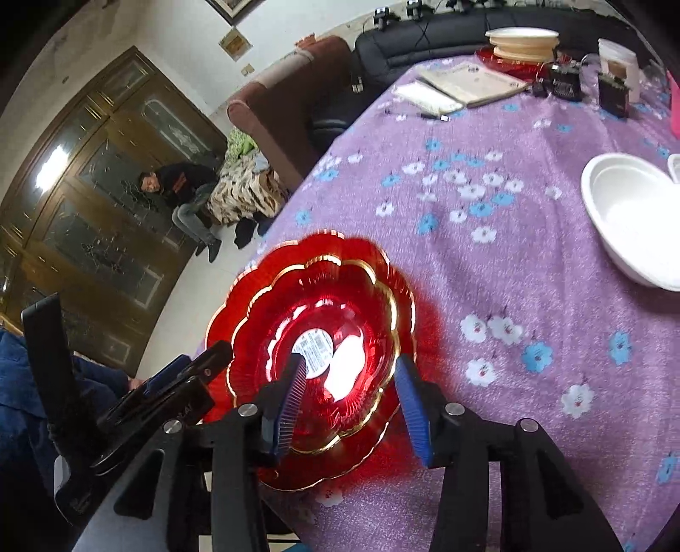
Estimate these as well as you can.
What is the distance between the camera and the small plate near <353, 306>?
20.9 centimeters
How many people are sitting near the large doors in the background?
one
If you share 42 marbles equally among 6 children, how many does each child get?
Each child gets 7 marbles.
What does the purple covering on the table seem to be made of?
It seems to be made of woven fabric.
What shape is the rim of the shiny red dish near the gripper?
round with scalloped edges
Compute the depth of the spot at pixel <231, 279> in camera coordinates.
186.9 centimeters
